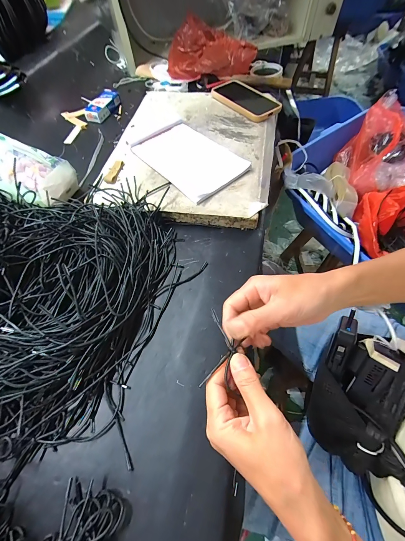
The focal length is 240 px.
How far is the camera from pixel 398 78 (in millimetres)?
1573

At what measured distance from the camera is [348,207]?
589mm

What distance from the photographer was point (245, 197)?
39.8 centimetres

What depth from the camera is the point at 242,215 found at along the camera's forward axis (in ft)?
1.230

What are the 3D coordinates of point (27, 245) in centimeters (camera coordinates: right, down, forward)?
(-23.5, -3.4, 31.9)

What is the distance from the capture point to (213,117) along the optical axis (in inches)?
20.74

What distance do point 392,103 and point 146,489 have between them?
977 mm

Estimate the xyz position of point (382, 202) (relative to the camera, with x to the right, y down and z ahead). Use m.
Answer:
(0.409, -0.154, 0.547)

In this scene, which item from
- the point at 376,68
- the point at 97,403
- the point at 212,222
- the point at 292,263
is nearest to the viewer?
the point at 97,403

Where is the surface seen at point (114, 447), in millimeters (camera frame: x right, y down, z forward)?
(-93, 188, 247)

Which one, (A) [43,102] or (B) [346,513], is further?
(A) [43,102]

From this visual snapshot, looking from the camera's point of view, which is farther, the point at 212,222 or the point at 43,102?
the point at 43,102

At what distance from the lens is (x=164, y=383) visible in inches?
10.93

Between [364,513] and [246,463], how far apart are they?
0.798 ft

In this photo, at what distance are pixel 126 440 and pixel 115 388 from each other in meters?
0.054

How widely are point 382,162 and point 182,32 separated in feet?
2.224

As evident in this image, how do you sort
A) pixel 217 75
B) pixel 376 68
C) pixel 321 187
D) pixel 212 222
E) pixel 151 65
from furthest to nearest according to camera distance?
pixel 376 68 → pixel 151 65 → pixel 217 75 → pixel 321 187 → pixel 212 222

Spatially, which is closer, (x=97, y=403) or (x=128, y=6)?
(x=97, y=403)

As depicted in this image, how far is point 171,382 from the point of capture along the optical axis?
0.278 meters

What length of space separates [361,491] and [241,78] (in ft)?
2.751

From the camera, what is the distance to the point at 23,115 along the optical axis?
0.560 m

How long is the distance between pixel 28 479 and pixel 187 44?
1.017 meters

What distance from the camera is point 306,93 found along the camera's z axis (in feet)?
5.047
